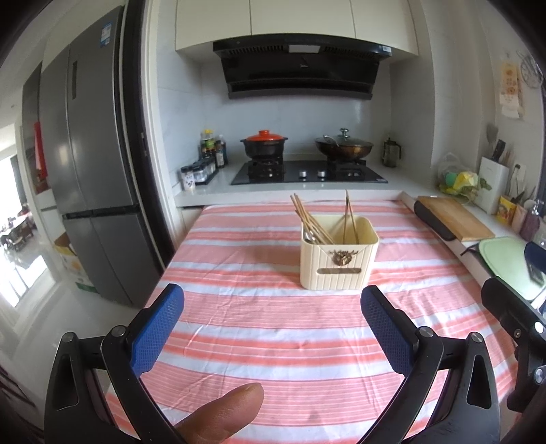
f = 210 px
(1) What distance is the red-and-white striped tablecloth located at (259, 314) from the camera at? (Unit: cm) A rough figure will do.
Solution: It's about 40 centimetres away.
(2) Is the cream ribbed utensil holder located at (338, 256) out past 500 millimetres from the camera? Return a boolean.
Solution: false
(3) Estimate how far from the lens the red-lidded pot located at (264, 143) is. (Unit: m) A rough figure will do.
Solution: Roughly 0.97 metres from the viewpoint.
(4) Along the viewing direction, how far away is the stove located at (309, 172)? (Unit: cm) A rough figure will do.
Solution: The stove located at (309, 172) sits about 103 centimetres away.
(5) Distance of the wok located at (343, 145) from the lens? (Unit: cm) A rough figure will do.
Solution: Approximately 89 centimetres.
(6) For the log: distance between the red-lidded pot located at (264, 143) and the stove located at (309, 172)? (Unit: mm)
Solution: It's about 265 millimetres.
